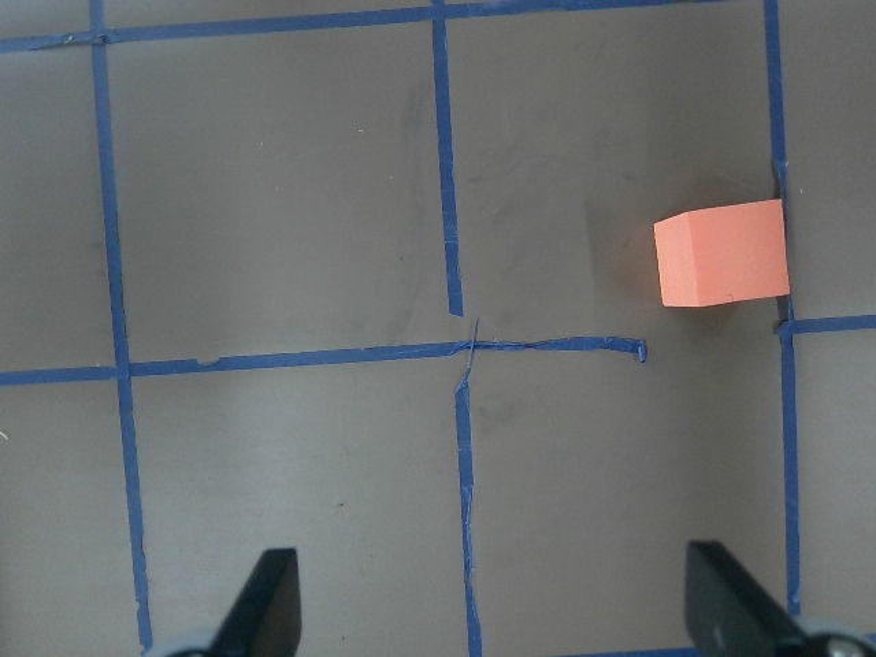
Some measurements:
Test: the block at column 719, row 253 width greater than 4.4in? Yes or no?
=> No.
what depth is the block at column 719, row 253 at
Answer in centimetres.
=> I'd estimate 39.5cm.
